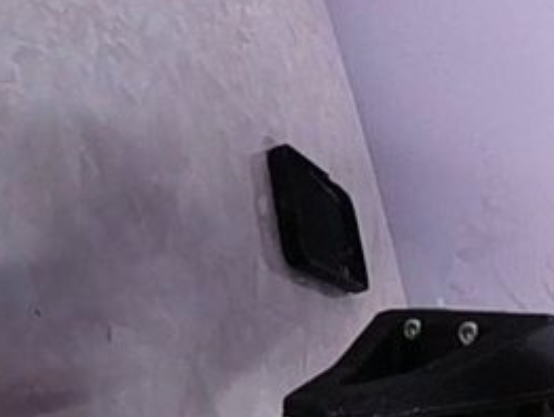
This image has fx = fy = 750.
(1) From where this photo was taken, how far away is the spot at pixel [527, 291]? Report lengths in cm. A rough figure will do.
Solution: 79 cm
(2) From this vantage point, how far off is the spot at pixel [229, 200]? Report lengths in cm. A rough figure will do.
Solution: 37 cm
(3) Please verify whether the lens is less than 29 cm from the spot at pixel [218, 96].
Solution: no
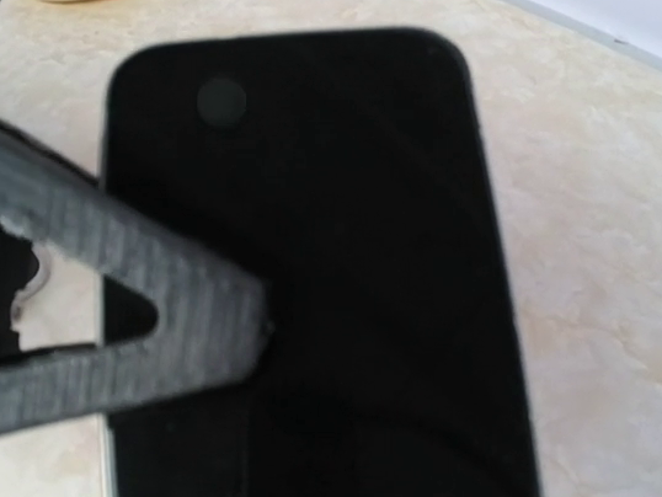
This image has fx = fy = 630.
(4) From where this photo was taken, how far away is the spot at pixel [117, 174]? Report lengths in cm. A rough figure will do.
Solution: 11 cm
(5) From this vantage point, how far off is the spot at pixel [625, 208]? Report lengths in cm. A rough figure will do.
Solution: 33 cm
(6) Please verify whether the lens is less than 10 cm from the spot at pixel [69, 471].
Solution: no
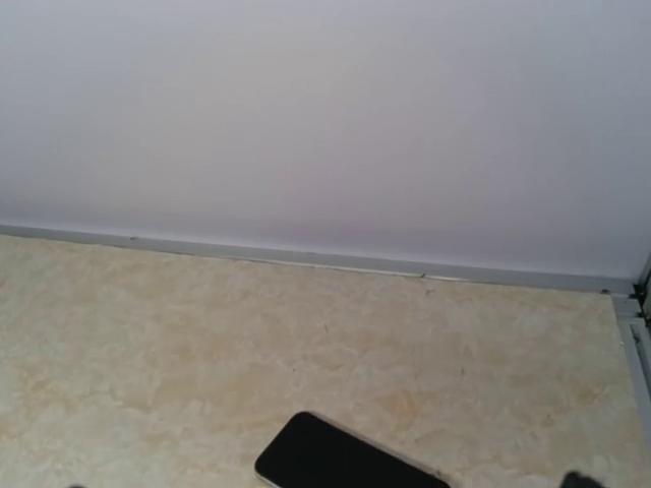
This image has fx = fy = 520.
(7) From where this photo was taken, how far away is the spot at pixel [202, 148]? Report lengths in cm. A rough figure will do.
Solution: 56 cm
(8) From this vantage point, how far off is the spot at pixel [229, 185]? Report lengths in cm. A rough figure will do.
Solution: 59 cm
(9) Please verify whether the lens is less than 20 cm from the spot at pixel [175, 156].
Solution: no
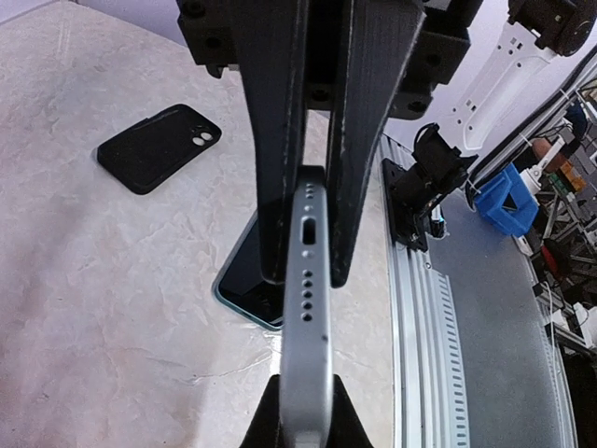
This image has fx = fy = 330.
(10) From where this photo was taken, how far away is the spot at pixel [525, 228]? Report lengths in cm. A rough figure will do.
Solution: 70 cm
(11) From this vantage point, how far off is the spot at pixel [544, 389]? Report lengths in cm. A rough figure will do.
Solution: 45 cm
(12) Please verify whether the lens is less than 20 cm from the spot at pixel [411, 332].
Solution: no
